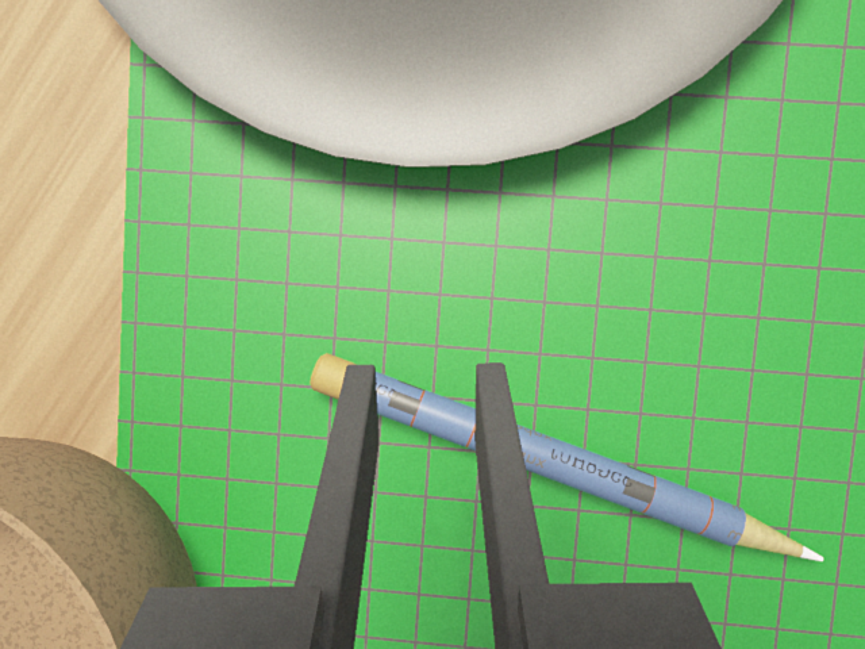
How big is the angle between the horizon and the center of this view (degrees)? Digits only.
84
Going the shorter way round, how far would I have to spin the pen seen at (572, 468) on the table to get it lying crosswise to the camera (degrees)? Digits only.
20
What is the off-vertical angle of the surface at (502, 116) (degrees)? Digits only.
77
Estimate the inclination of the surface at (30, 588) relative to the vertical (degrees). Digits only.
90
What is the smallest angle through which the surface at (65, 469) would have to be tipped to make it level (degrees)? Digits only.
82
